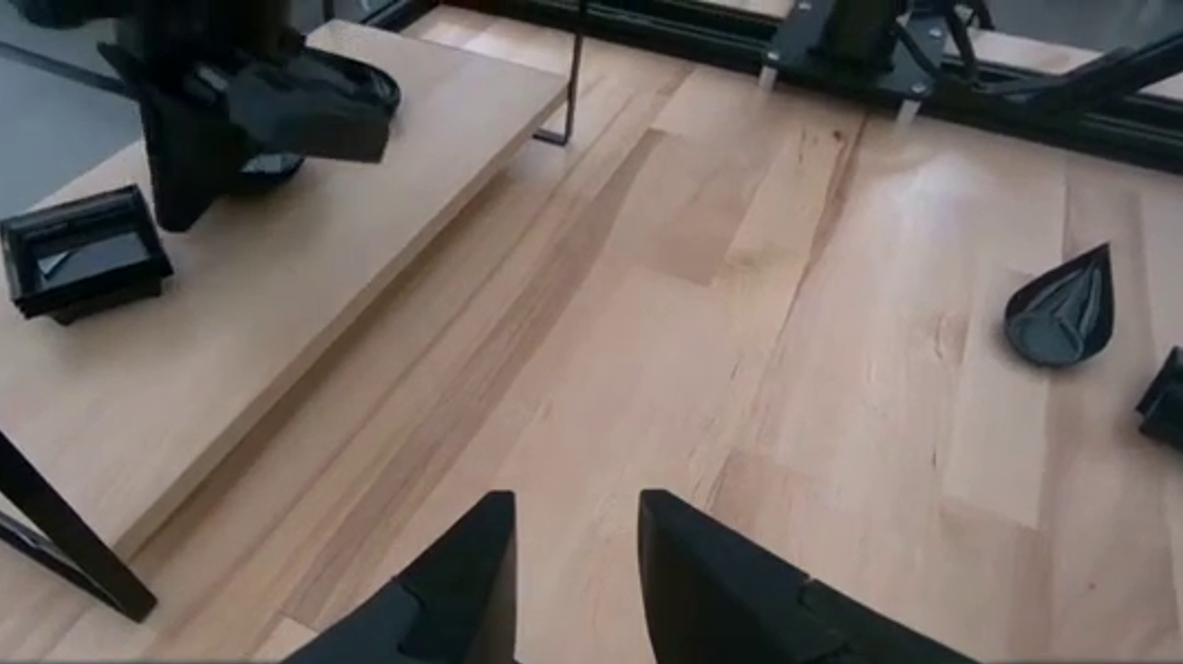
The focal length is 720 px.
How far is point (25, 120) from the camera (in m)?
2.14
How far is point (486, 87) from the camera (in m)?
0.46
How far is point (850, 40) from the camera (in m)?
0.53
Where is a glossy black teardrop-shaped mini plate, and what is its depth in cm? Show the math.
Pixel: (1058, 318)
Endpoints: (1047, 272), (1090, 357)
Size in the image = √((1090 − 1047)² + (357 − 272)²) = 95 px
True size ≈ 5.4 cm
Depth = focal length × true size ÷ size in the image = 720 × 5.4 ÷ 95 = 40.9 cm
